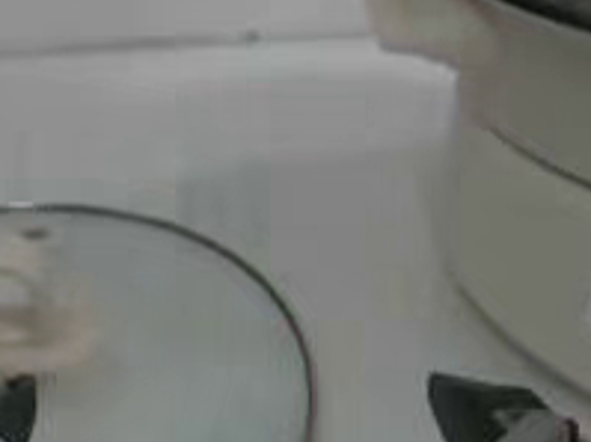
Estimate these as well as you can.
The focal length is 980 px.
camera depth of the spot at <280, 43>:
70.8 centimeters
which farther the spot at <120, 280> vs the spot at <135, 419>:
The spot at <120, 280>
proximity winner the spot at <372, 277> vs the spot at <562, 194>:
The spot at <562, 194>
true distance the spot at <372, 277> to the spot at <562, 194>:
13.1 centimeters
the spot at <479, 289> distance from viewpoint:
41.2 centimeters
